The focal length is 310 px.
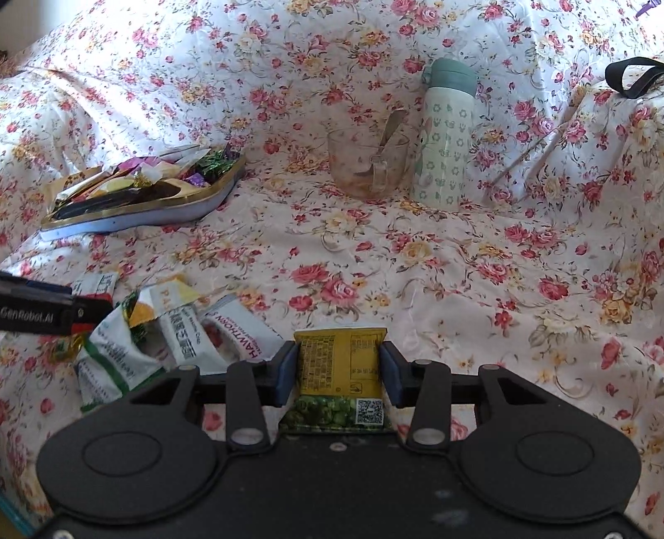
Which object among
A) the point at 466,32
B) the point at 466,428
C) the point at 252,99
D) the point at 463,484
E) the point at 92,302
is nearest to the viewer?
the point at 463,484

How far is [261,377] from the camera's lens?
0.091 metres

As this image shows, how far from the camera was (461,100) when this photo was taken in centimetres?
30.2

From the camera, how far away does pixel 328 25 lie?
28.4 centimetres

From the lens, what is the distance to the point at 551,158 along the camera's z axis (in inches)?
10.69

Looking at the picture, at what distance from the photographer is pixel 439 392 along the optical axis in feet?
0.238

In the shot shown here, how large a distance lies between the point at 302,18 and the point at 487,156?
295 mm

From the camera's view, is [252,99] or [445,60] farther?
[252,99]

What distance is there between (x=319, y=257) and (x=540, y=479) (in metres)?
0.236

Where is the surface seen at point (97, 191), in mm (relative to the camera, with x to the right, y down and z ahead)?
(-299, -99, 284)

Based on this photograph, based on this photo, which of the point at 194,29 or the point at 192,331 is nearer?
the point at 192,331

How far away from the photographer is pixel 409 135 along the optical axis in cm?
40.6

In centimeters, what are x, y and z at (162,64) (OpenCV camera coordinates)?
(-26.3, -30.6, 32.5)

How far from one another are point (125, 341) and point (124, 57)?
0.461 metres

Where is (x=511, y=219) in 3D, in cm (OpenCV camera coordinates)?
(19.2, -5.9, 31.0)

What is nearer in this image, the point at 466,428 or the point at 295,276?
the point at 466,428

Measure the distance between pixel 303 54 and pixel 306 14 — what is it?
5.8cm

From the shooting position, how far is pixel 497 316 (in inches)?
6.94

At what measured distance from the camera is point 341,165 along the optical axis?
37.0 centimetres

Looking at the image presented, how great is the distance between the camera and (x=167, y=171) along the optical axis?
0.325 metres

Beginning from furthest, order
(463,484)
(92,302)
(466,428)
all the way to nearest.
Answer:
(92,302)
(466,428)
(463,484)

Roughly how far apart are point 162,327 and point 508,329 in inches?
8.29

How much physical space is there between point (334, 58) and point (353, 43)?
3.5 centimetres
